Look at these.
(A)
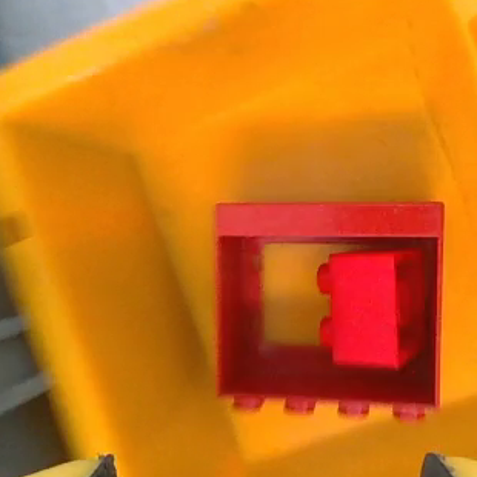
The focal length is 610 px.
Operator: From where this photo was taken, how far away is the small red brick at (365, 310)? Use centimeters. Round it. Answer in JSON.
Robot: {"answer_cm": 17}
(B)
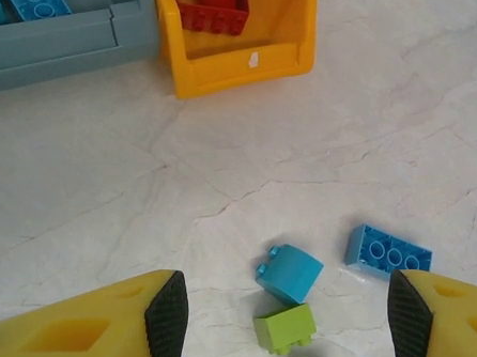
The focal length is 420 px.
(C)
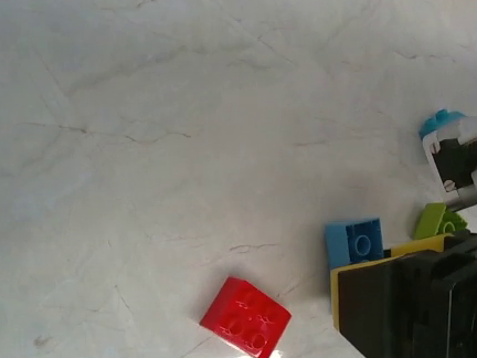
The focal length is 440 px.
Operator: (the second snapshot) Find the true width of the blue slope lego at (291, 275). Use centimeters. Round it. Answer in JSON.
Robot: {"answer_cm": 4}
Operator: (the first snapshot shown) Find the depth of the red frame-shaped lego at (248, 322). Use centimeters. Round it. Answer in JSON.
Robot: {"answer_cm": 20}
